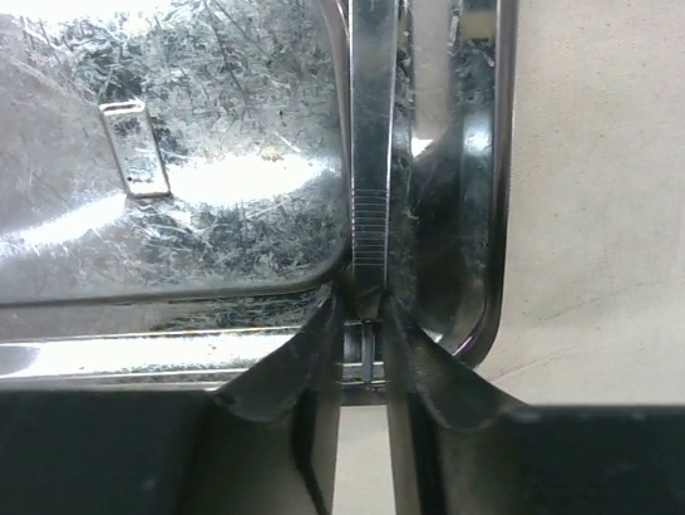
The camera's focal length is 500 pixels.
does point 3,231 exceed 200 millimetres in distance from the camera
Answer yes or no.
no
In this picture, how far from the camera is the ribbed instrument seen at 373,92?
~114 millimetres
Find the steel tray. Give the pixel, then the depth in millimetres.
206,68, 117 millimetres
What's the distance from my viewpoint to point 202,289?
~148 millimetres
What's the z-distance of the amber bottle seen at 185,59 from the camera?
I can't find the amber bottle in this picture.
